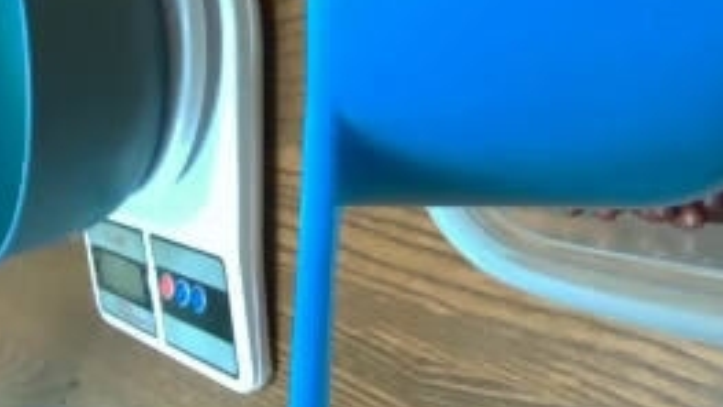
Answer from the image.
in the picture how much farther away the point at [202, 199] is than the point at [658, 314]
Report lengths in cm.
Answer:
about 21.0 cm
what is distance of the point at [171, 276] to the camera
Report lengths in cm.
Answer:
about 40.5 cm
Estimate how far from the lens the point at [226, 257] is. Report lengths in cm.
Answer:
about 36.5 cm
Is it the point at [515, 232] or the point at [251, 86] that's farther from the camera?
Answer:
the point at [251, 86]
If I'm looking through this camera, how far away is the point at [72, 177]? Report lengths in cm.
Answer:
about 32.1 cm
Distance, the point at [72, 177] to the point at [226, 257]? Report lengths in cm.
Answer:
about 7.3 cm
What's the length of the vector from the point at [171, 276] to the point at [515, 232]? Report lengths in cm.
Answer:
about 24.4 cm
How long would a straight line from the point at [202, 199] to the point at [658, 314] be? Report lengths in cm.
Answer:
about 24.3 cm
